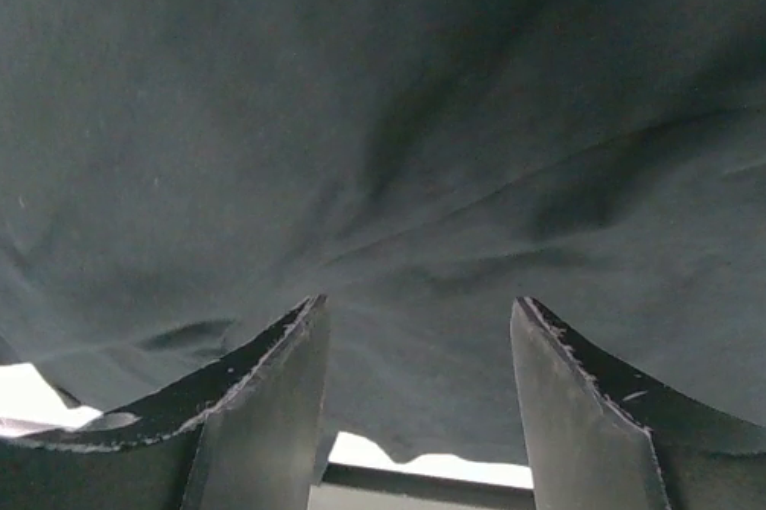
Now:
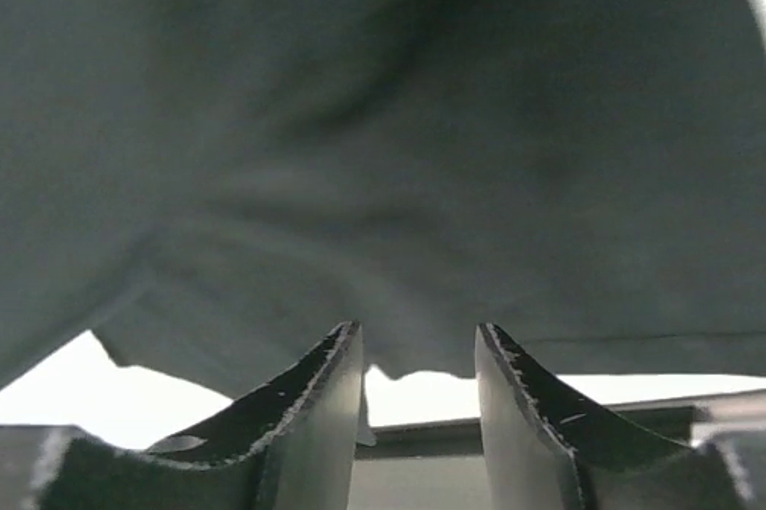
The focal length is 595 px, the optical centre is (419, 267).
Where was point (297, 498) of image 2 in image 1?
on the gripper
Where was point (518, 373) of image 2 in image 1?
on the gripper
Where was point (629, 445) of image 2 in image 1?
on the gripper
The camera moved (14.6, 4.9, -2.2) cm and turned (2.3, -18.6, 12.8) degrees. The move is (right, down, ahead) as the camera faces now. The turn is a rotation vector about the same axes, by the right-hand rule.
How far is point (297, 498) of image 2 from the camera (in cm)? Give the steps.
Same point in image 1: it moves with the camera, so can't triangulate
Depth by eye ≈ 8.5 cm
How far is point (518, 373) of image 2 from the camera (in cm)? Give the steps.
Same point in image 1: it moves with the camera, so can't triangulate
Depth by eye ≈ 11.3 cm
